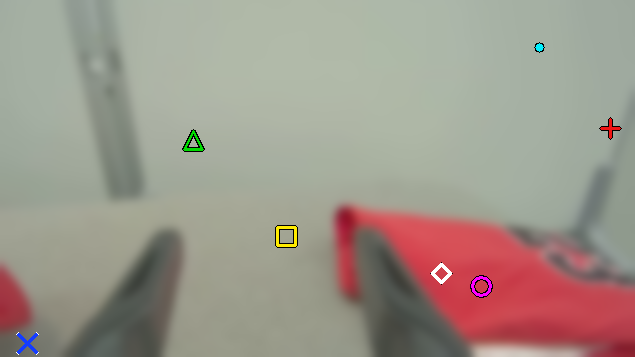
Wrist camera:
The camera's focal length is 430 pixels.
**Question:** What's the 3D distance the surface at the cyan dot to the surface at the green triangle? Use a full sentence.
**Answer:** The Euclidean distance from the surface at the cyan dot to the surface at the green triangle measures 25.8 in.

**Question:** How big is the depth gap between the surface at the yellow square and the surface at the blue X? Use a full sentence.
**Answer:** Depth-wise, the surface at the yellow square exceeds the surface at the blue X by 5.9 in.

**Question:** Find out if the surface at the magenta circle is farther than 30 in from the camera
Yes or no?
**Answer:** no

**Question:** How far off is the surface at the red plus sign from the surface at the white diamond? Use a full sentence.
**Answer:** The surface at the white diamond and the surface at the red plus sign are 32.6 in apart.

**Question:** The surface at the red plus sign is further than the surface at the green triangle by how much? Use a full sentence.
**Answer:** Subtracting the depth of the surface at the green triangle from that of the surface at the red plus sign gives 6.2 in.

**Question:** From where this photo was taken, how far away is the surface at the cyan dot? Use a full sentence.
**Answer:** The estimated depth of the surface at the cyan dot from the camera is 34.0 in.

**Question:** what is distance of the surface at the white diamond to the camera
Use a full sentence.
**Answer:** The distance between the lens and the surface at the white diamond is 12.7 in.

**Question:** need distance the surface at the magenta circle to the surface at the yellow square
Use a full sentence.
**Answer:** The actual distance between the surface at the magenta circle and the surface at the yellow square is close to 6.9 in.

